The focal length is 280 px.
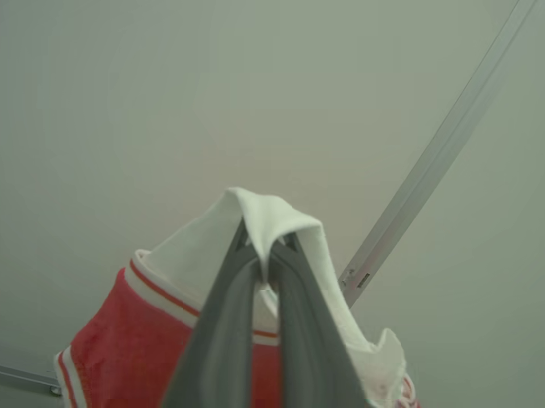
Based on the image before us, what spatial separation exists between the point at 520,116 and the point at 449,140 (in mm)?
128

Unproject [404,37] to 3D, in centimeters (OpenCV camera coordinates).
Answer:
(16.3, -20.5, 34.0)

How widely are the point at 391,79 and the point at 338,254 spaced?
24.0cm

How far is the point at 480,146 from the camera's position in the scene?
39.0 cm

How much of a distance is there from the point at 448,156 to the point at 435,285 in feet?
0.77

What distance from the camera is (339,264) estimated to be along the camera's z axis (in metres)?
0.41

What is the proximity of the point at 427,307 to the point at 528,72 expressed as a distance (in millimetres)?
391

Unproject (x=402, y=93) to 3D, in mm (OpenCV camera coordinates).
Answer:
(163, -139, 352)

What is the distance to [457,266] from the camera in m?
0.48

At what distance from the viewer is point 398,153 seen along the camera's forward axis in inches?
14.31

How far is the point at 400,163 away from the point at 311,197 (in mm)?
122

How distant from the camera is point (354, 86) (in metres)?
0.35

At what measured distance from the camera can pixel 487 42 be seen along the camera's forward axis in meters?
0.36

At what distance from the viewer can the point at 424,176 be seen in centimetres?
37.9

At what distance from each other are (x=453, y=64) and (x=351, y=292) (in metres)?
0.34

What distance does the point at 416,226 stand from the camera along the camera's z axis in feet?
1.37

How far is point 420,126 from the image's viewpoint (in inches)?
14.04

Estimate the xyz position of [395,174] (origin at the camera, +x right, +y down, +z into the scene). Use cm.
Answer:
(16.1, -3.8, 37.1)
